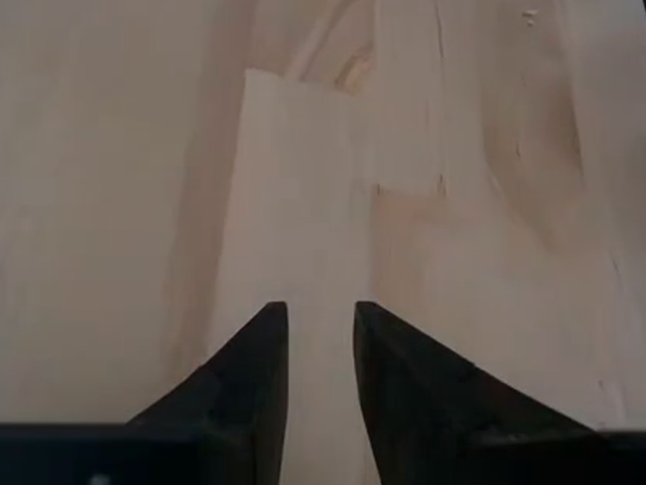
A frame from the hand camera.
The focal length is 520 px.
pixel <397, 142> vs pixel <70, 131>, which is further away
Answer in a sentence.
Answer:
Seen from the camera, of pixel <397, 142> and pixel <70, 131> the further one is pixel <397, 142>.
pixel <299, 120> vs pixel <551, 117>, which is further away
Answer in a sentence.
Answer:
Seen from the camera, of pixel <299, 120> and pixel <551, 117> the further one is pixel <551, 117>.
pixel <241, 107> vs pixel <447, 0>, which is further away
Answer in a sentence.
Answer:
Seen from the camera, of pixel <241, 107> and pixel <447, 0> the further one is pixel <447, 0>.
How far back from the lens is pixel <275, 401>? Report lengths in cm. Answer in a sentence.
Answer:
Pixel <275, 401> sits 7.6 cm from the camera.
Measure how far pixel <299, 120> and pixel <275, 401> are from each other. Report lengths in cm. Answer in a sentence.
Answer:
Pixel <299, 120> and pixel <275, 401> sit about 12.5 cm from each other.
